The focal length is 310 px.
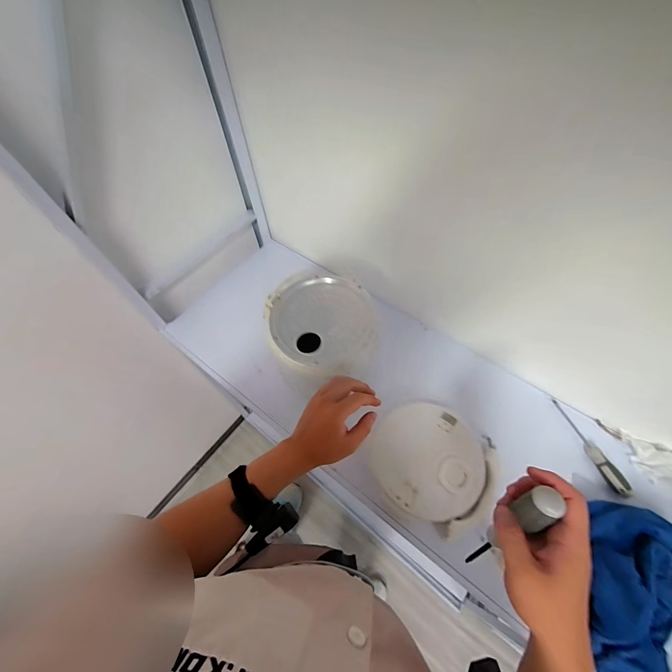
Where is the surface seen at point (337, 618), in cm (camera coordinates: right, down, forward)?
(0.2, 25.3, 27.4)

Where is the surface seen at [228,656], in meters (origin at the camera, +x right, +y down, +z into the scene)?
(-0.070, 0.208, 0.198)

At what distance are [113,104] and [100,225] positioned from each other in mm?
191

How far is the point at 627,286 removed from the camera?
0.618 m

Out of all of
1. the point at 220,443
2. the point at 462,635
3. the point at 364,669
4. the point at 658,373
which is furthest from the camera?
the point at 220,443

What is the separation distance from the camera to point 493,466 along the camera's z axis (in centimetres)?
56.8

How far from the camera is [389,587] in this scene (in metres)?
1.229

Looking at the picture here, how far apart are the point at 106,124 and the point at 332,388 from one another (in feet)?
1.790

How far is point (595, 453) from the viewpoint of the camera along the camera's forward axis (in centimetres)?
58.7

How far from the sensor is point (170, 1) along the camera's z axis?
48.6cm

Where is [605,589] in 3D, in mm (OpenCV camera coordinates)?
(393, 370, 448)

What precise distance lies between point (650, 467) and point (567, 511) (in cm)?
48.1

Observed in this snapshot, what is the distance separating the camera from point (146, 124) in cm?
54.4

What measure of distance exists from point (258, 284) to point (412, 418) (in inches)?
24.80

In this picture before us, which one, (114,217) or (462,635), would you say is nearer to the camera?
(114,217)

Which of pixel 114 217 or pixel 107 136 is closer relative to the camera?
pixel 107 136

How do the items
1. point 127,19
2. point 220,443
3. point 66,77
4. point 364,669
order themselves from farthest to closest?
1. point 220,443
2. point 127,19
3. point 66,77
4. point 364,669

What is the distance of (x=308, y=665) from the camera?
0.209m

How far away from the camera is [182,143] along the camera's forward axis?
61.7 cm

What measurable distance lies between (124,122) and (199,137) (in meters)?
0.156

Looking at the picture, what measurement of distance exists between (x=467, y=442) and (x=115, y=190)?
0.796m

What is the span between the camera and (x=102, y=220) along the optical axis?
0.543 meters

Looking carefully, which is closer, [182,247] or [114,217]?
[114,217]
